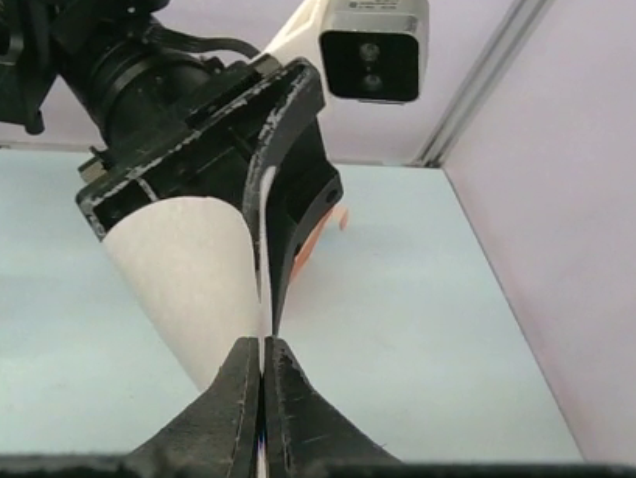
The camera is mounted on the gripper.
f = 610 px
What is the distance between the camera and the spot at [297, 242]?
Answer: 28.0 centimetres
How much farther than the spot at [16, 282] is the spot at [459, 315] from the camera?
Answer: 17.9 centimetres
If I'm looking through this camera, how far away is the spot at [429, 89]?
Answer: 92.0 centimetres
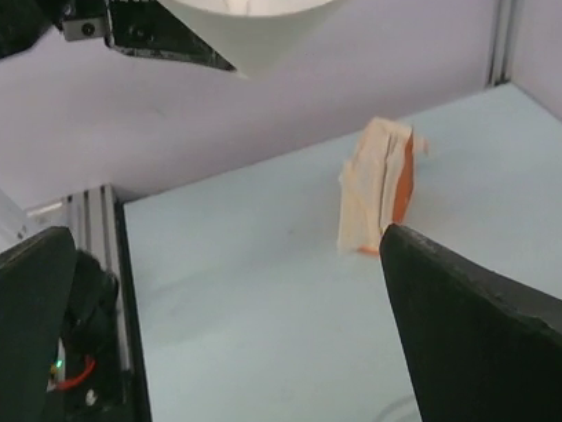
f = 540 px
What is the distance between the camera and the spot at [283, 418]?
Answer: 61.0 centimetres
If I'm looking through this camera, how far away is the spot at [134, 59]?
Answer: 79.8 centimetres
